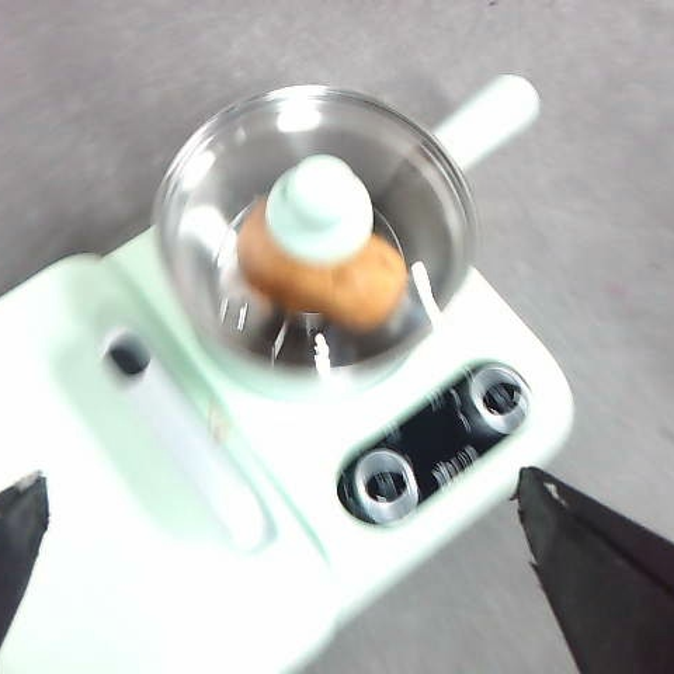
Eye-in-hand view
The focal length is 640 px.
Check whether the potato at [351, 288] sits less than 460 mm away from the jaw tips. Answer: yes
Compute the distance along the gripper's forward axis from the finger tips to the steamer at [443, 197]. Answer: 21.2 cm
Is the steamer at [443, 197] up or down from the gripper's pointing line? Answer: up
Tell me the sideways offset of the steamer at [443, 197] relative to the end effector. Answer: right by 7.7 cm
